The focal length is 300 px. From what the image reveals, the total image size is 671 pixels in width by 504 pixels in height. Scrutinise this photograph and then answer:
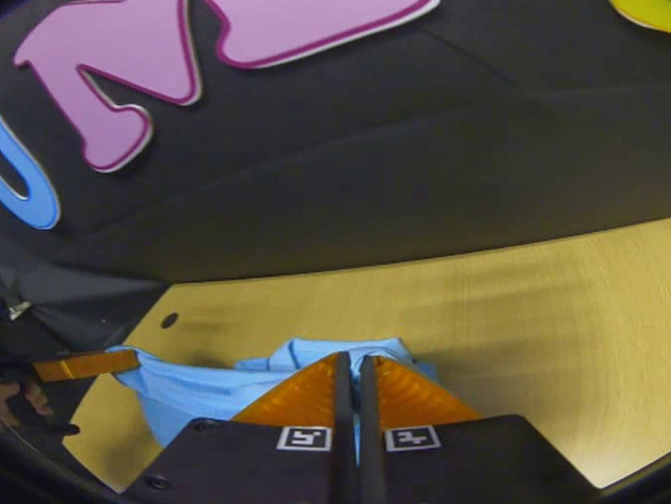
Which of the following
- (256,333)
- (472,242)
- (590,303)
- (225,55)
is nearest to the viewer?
(225,55)

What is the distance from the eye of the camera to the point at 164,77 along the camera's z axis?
18.2 centimetres

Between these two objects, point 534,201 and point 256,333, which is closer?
point 534,201

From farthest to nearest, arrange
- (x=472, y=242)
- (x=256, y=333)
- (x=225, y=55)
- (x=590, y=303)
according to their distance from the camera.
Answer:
(x=256, y=333), (x=472, y=242), (x=590, y=303), (x=225, y=55)

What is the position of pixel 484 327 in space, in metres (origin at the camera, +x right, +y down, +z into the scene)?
(0.154, 0.091, 0.277)

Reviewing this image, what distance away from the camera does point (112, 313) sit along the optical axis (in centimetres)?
70.2

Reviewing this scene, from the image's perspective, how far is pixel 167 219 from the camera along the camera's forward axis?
369 millimetres

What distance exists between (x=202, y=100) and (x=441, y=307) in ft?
1.140

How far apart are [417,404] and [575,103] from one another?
273 millimetres

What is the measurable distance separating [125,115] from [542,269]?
20.02 inches

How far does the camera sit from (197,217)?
1.180 feet

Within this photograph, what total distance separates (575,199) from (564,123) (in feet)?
0.393

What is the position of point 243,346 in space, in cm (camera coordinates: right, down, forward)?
(-14.2, 16.4, 42.3)

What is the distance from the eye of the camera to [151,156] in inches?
10.54

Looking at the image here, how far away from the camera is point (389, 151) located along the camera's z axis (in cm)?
24.3

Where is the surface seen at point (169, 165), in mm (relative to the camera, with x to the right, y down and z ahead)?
(-184, -106, 278)

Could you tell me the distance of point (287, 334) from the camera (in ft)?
1.331

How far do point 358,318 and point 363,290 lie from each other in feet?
0.173

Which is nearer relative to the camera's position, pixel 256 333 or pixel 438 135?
pixel 438 135

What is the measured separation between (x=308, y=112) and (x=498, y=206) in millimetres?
219

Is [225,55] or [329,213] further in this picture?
[329,213]

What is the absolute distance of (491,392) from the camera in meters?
0.218

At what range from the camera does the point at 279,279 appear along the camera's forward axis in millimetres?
518
